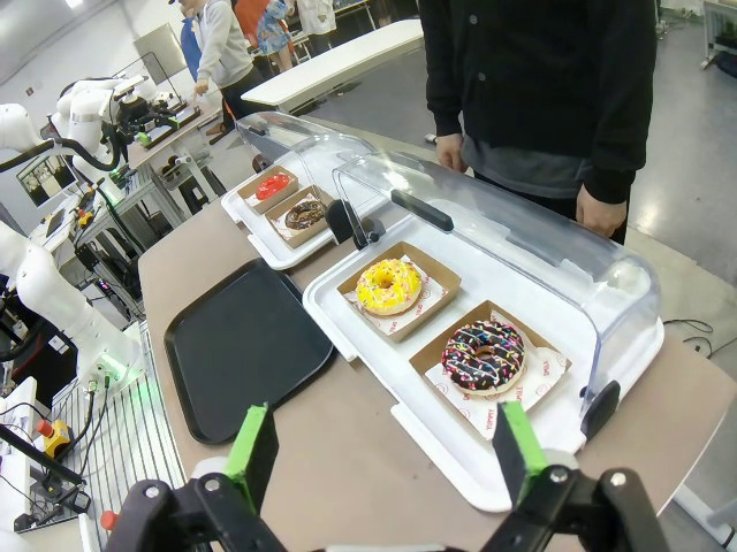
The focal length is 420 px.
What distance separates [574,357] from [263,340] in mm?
457

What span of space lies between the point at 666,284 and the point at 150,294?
67.10 inches

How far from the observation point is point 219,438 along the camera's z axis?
0.522 metres

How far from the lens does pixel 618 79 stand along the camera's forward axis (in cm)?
41.3

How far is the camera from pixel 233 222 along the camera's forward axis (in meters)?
0.967

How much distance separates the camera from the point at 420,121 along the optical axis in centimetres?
305.2

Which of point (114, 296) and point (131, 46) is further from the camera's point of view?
point (131, 46)

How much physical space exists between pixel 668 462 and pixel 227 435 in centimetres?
54.5

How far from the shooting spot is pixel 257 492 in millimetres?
109

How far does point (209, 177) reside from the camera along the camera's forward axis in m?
2.532

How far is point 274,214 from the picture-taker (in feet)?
2.893

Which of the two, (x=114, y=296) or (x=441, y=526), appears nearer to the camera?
(x=441, y=526)

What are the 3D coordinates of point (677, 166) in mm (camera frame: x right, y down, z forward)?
(1626, -624, 1700)

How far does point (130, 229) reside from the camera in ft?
7.499

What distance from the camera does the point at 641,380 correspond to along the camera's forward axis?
38.6cm

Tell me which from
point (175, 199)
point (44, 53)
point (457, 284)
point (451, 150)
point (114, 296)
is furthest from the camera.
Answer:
point (44, 53)

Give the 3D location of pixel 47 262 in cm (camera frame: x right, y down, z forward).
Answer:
(-68.8, -4.6, 70.1)

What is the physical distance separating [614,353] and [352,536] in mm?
318

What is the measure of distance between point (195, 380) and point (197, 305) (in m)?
0.187

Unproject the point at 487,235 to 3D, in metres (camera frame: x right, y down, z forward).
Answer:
(0.108, -0.045, 0.367)

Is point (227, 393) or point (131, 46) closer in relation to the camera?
point (227, 393)

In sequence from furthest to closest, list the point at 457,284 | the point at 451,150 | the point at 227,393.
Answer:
the point at 451,150 > the point at 227,393 > the point at 457,284

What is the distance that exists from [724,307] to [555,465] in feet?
5.352
